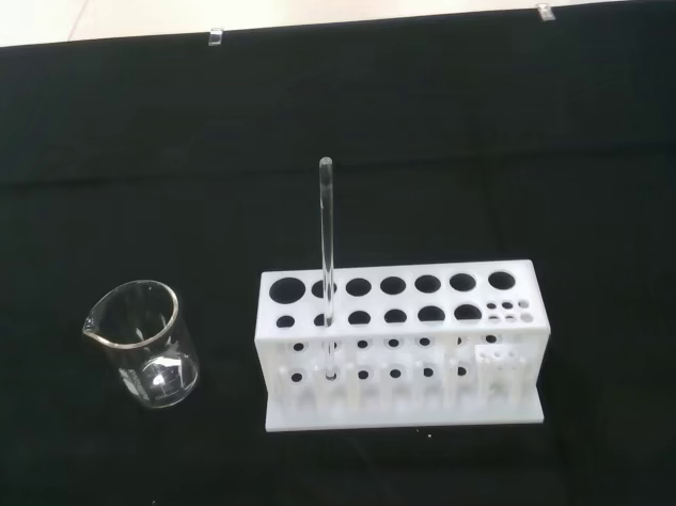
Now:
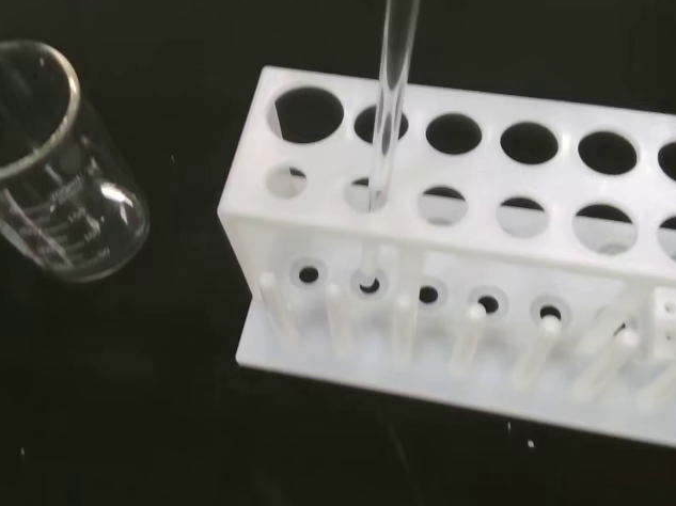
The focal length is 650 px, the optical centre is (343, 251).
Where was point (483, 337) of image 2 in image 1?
[394, 388]
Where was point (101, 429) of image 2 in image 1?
[198, 481]
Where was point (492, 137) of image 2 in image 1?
[376, 285]
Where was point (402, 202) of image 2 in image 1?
[340, 320]
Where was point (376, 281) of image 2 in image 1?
[335, 374]
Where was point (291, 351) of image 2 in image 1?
[295, 418]
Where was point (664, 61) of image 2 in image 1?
[463, 233]
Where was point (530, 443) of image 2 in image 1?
[429, 435]
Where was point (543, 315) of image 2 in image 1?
[424, 374]
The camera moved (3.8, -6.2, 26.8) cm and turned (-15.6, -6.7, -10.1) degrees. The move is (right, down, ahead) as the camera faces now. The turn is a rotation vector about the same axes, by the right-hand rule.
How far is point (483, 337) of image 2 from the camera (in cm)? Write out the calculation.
Same point in image 1: (394, 388)
Lens distortion: small
Without the rotation = (394, 388) rotated by (15.6, 6.7, 10.1) degrees = (460, 224)
Disparity in y = 224 - 337 = -113 px
Pixels from centre = 224 - 251 = -27 px
Depth = (focal length * move down - pixels from centre * move ahead) / disparity = (650 * (-6.2) - (-27) * 26.8) / (-113) = (-4030 - (-723.6)) / (-113) = -3306.4 / (-113) = 29.3 cm
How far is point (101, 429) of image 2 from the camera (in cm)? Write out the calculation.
Same point in image 1: (198, 481)
Lens distortion: small
Without the rotation = (198, 481) rotated by (15.6, 6.7, 10.1) degrees = (261, 273)
Disparity in x = 261 - 101 = 160 px
Pixels from centre = 261 - 343 = -82 px
Depth = (focal length * move right - pixels from centre * move ahead) / disparity = (650 * 3.8 - (-82) * 26.8) / 160 = (2470 - (-2197.6)) / 160 = 4667.6 / 160 = 29.2 cm
